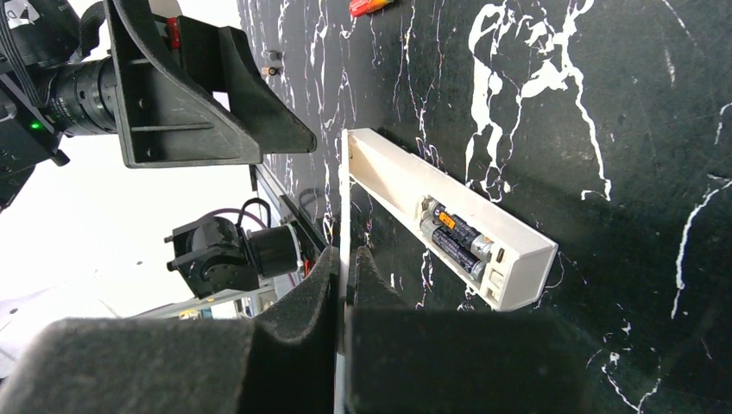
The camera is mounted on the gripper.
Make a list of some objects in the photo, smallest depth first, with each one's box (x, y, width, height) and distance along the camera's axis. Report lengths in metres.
AA battery: [428, 200, 65, 62], 0.152 m
AA battery: [420, 217, 66, 64], 0.178 m

